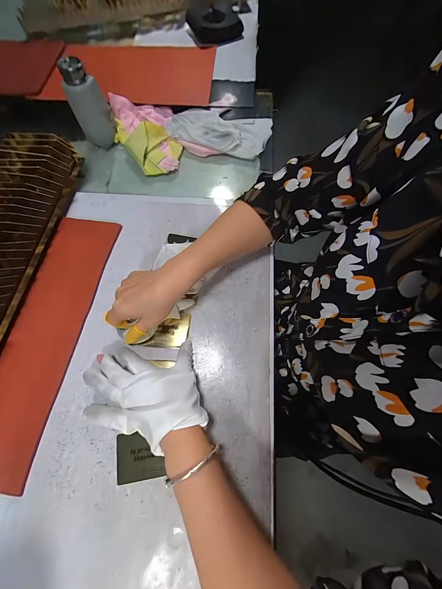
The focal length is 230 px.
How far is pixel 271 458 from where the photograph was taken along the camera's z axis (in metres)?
0.28

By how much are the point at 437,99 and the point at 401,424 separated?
0.21 m

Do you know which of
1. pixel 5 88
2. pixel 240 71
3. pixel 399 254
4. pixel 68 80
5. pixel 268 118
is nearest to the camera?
pixel 399 254

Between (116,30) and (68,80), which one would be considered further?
(116,30)

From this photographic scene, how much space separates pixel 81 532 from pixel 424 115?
0.49 m

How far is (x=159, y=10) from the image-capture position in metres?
0.59

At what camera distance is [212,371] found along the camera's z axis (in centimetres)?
31.7

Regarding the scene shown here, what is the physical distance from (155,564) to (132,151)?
0.63 meters

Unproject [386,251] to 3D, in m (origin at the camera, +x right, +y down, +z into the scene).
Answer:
(0.121, -0.031, 0.168)

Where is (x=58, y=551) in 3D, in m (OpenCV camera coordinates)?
(-0.179, 0.283, 0.253)

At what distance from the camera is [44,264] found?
375 millimetres

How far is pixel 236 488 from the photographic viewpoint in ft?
0.88

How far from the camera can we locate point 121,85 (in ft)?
1.91

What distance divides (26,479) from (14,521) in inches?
1.56

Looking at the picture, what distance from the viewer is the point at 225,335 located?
0.34 metres

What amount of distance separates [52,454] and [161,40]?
2.974 ft

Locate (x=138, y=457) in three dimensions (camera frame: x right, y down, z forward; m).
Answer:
(-0.102, 0.200, 0.284)

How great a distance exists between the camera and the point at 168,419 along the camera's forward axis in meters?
0.24

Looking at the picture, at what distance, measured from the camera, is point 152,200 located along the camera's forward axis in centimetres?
43.1

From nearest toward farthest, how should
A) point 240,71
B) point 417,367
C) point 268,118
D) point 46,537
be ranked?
1. point 417,367
2. point 46,537
3. point 268,118
4. point 240,71

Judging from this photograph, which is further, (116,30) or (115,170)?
(116,30)

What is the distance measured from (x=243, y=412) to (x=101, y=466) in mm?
184

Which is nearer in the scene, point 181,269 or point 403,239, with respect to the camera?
point 403,239
